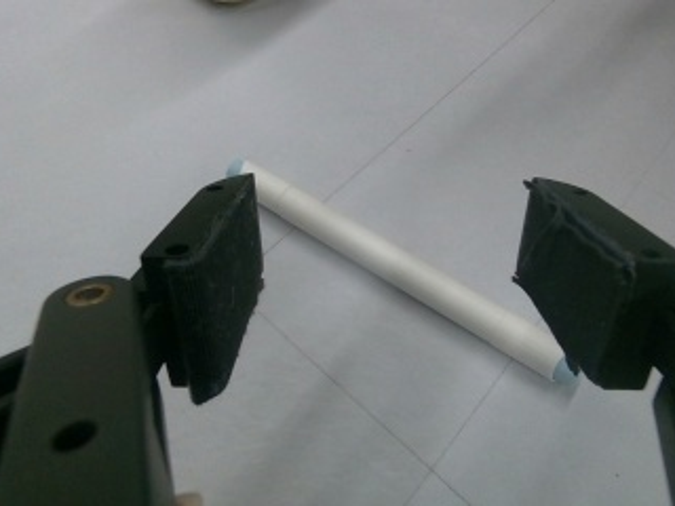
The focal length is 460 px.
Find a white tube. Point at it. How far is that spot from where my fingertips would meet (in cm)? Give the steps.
Where the fingertips would meet: at (381, 233), depth: about 10.8 cm
White tube: at (513, 336), depth: about 14.6 cm
Ahead = object depth - fingertip depth = 14.6 - 10.8 = 3.8 cm
Right of the fingertips: about 4.4 cm
Down from the fingertips: about 3.1 cm
Total distance = sqrt(ahead^2 + right^2 + down^2) = sqrt(3.8^2 + 4.4^2 + 3.1^2) = 6.6 cm
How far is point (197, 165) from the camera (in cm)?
19.6
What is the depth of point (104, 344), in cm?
6.4
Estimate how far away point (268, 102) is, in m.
0.215
